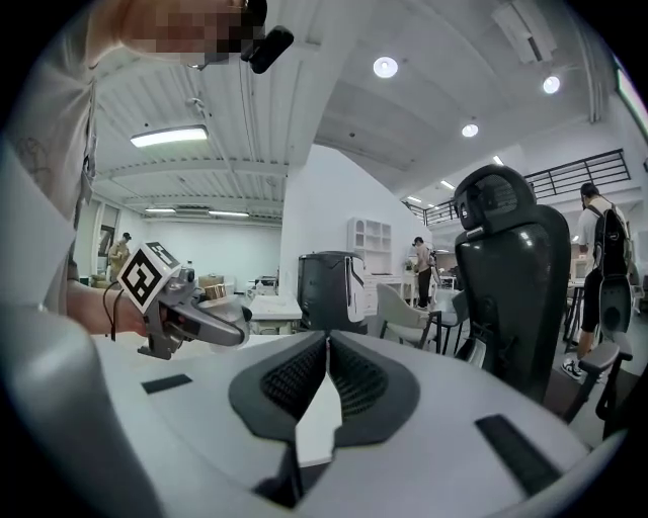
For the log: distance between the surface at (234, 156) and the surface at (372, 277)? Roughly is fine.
The distance is about 3.10 metres.

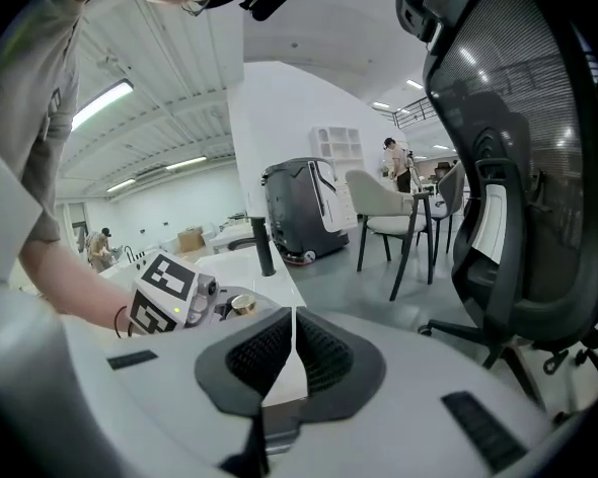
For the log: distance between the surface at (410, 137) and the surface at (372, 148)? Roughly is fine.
The distance is about 3.35 metres.

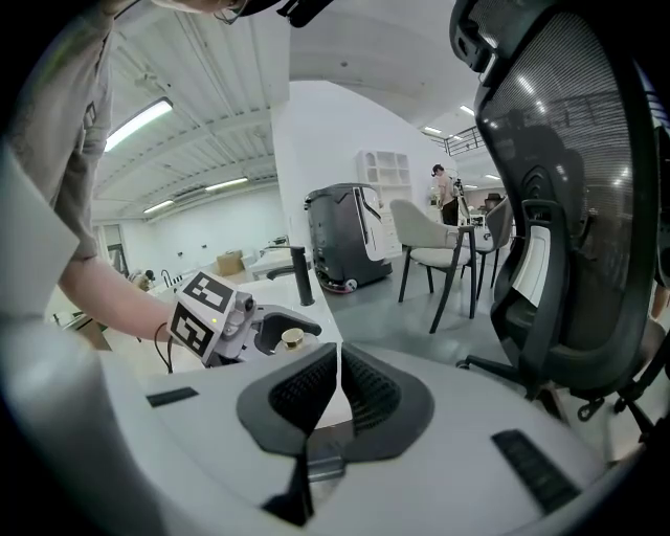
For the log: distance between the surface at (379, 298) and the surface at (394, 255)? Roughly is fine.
The distance is about 1.35 metres.

